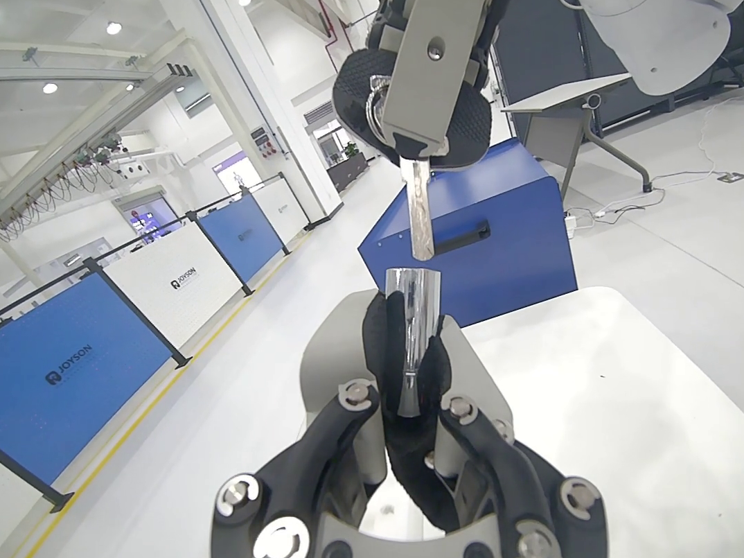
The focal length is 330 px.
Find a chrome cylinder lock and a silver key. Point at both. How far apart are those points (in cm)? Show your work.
Chrome cylinder lock: at (410, 298), depth ≈ 11.3 cm
Silver key: at (421, 218), depth ≈ 12.3 cm
Offset across the image ≈ 3.1 cm
Depth offset = 12.3 - 11.3 = 1.0 cm
Straight-line distance = √(offset across the image² + depth offset²) = √(3.1² + 1.0²) = 3.3 cm
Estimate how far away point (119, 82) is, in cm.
431.9
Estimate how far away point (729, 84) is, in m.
3.166
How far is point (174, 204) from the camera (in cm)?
587.2
